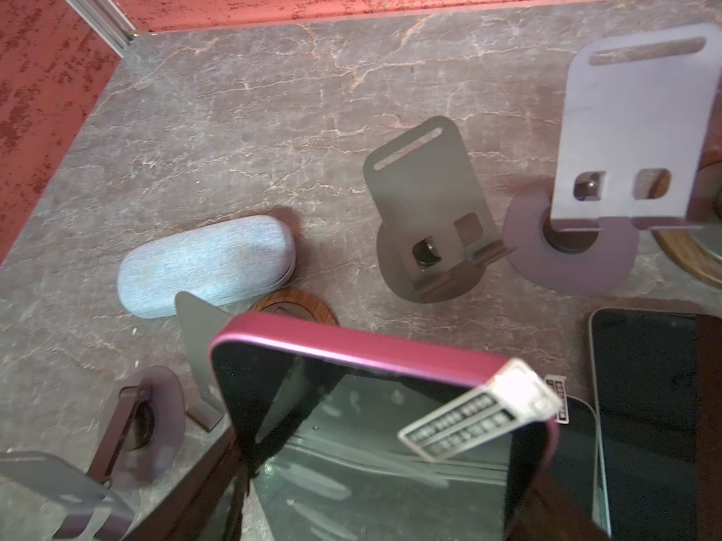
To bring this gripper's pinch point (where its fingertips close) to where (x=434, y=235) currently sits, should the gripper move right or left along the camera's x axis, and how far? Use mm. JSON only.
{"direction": "right", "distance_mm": 44}

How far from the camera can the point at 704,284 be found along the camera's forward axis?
18.9 centimetres

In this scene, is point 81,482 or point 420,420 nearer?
point 420,420

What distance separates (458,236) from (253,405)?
14.3 cm

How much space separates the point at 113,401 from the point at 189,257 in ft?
0.451

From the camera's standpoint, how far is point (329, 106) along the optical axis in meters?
0.309

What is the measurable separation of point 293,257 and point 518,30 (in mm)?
287

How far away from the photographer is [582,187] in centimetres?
16.0

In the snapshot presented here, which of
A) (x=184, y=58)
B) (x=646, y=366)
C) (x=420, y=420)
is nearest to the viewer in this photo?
(x=420, y=420)

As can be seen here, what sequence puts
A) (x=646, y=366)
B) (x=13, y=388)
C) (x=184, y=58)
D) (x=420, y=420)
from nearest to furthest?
(x=420, y=420) → (x=646, y=366) → (x=13, y=388) → (x=184, y=58)

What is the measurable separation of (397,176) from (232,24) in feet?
1.412

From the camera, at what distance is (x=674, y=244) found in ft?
0.636

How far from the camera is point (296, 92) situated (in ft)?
1.072

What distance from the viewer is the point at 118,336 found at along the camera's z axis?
28.5cm

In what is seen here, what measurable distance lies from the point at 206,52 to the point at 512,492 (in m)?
0.505

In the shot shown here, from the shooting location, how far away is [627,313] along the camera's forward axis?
18.7 cm

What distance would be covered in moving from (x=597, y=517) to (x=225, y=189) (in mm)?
363

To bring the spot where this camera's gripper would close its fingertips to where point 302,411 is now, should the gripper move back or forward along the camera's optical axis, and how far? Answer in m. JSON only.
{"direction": "back", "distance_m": 0.026}

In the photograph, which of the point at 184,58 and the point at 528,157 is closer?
the point at 528,157

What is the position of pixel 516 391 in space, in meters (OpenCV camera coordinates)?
(0.026, 0.019, 0.051)

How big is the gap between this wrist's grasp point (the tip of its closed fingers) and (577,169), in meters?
0.159

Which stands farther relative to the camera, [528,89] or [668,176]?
[528,89]

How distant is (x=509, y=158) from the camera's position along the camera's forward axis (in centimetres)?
24.5

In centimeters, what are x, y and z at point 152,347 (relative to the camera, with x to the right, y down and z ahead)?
(-18.5, 6.4, 27.3)

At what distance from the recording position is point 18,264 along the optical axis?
1.152 ft

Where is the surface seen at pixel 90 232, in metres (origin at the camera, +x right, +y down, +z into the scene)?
(-0.302, -0.040, 0.338)

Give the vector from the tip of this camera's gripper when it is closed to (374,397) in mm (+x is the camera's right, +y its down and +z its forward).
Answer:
(4, -24, -34)
